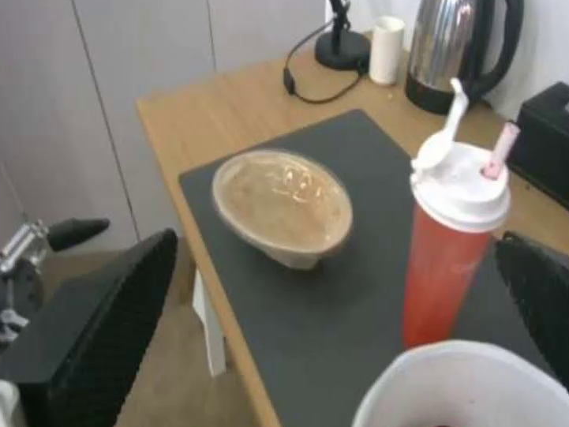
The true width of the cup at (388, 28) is 6 cm.
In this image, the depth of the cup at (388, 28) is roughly 85 cm.
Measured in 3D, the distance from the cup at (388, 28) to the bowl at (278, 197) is 47 cm.
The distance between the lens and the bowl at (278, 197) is 58 cm.
